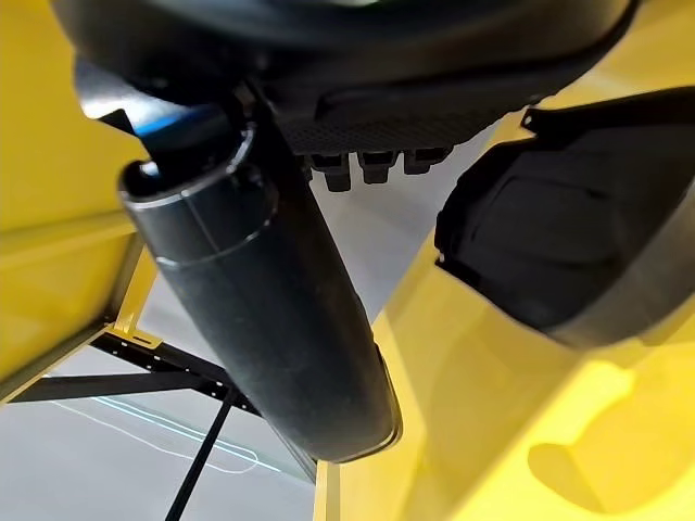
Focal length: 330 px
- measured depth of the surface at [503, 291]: 9.4 cm
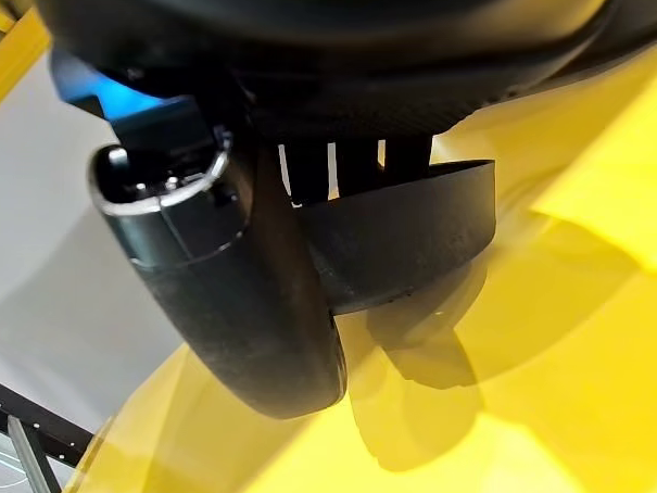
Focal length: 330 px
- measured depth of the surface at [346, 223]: 7.4 cm
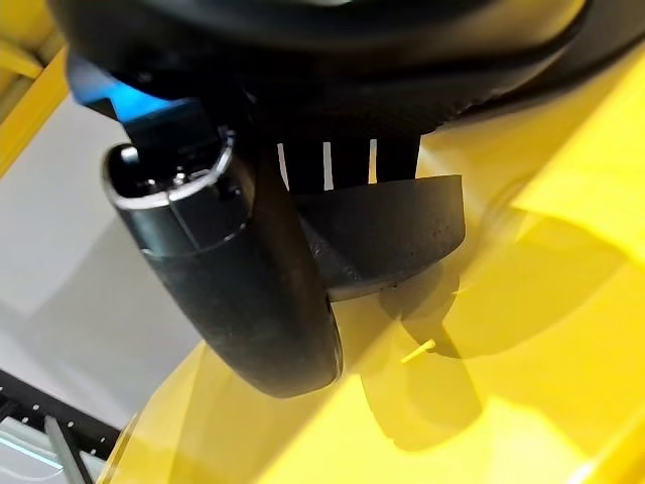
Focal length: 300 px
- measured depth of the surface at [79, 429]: 57.9 cm
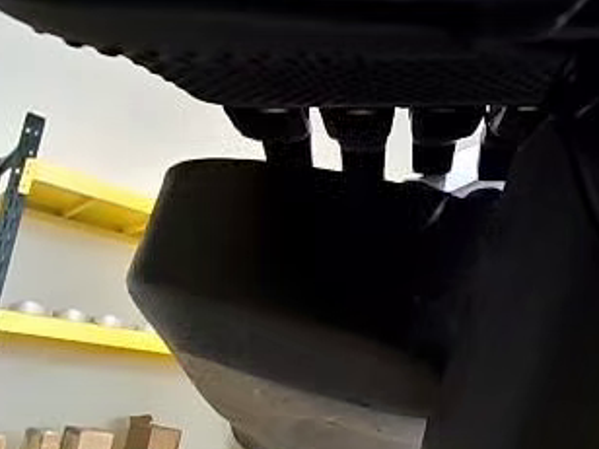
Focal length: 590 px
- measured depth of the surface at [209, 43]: 7.0 cm
